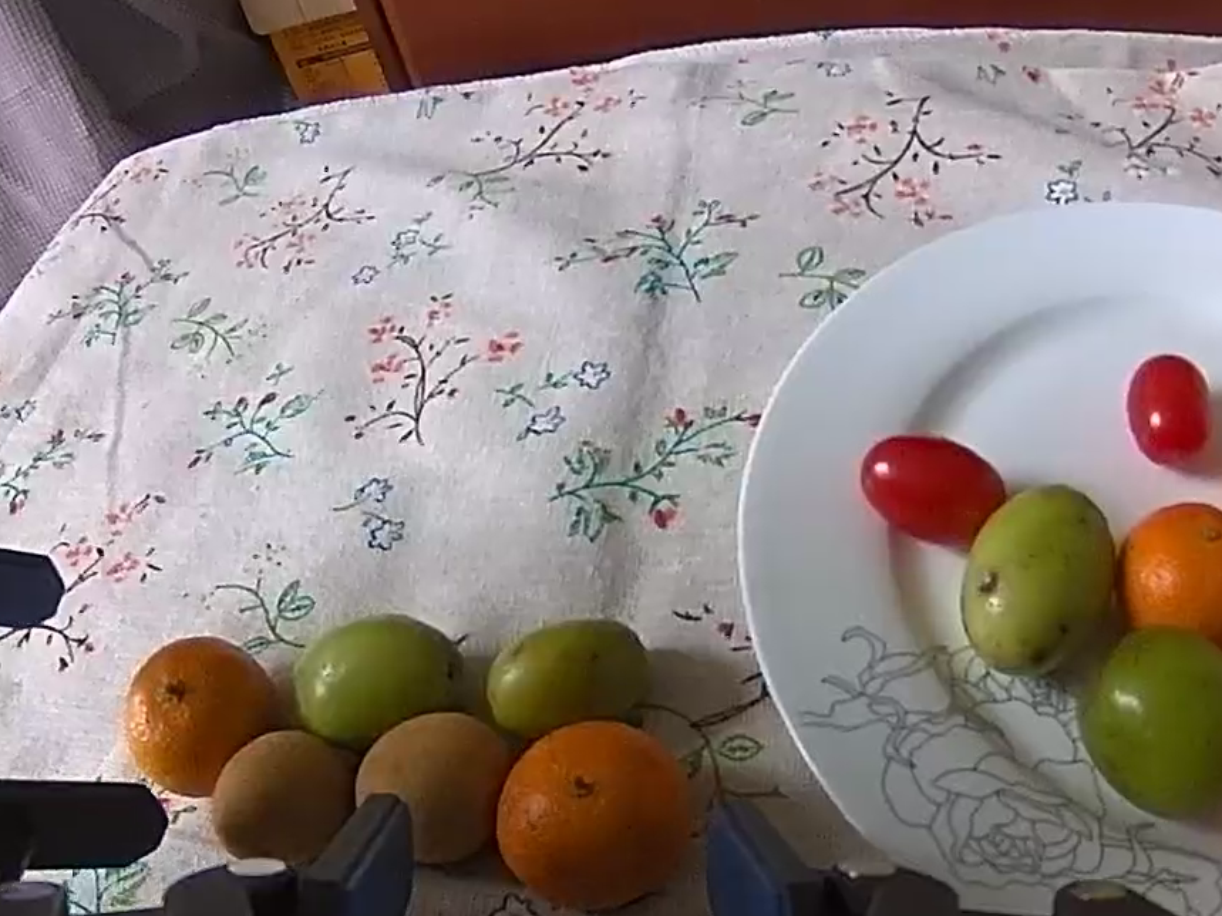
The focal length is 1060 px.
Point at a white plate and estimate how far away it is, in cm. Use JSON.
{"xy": [1006, 337], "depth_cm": 23.0}
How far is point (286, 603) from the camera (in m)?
0.250
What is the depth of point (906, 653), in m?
0.189
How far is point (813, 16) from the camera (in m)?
0.329
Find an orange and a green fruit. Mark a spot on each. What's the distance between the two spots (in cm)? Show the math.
Orange: at (595, 812), depth ≈ 17.1 cm
Green fruit: at (1037, 582), depth ≈ 17.0 cm
Offset across the image ≈ 8.5 cm
Depth offset = 17.1 − 17.0 = 0.1 cm
Distance = √(offset across the image² + depth offset²) = √(8.5² + 0.1²) = 8.5 cm
